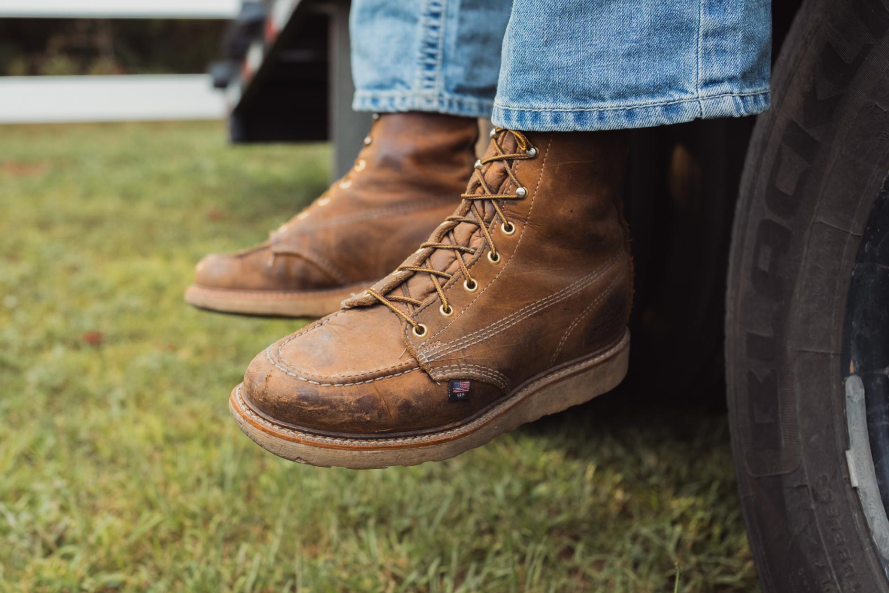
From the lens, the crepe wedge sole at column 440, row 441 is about 33 inches away.
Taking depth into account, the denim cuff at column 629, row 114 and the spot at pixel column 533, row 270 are 5 inches apart.
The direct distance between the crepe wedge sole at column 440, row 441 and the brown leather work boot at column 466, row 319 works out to 4 inches.
